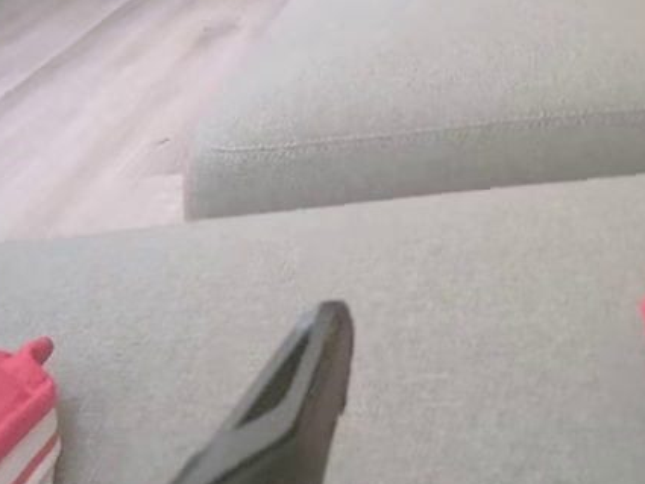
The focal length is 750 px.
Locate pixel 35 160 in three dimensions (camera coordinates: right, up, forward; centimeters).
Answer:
(-56.6, 16.4, 167.6)

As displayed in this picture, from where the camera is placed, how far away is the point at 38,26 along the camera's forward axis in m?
2.617

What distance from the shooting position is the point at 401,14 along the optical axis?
0.779m

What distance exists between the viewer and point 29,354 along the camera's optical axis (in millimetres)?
348

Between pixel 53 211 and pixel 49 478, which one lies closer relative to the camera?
pixel 49 478

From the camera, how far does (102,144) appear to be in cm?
166.7

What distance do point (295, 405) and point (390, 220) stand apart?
0.367 metres

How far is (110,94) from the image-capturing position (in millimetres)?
1919

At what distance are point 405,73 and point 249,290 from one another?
339 mm

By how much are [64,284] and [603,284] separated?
0.310 meters

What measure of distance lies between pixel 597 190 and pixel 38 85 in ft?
6.279

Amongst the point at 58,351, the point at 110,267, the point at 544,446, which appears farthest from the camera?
the point at 110,267

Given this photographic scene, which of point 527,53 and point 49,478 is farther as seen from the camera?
point 527,53

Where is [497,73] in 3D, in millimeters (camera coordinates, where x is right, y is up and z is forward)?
(150, 147, 638)

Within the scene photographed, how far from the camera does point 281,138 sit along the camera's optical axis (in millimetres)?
676

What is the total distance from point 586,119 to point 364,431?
38.8 centimetres

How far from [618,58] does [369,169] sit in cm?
23.5

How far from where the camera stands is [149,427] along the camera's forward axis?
33.8cm

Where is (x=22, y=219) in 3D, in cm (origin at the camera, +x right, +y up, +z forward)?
(-51.2, 3.8, 144.9)

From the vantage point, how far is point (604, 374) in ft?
0.950

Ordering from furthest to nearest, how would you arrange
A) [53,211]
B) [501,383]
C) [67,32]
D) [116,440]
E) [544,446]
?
[67,32] > [53,211] > [116,440] > [501,383] > [544,446]

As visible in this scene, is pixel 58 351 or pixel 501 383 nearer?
pixel 501 383

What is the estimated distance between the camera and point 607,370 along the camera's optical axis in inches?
11.43
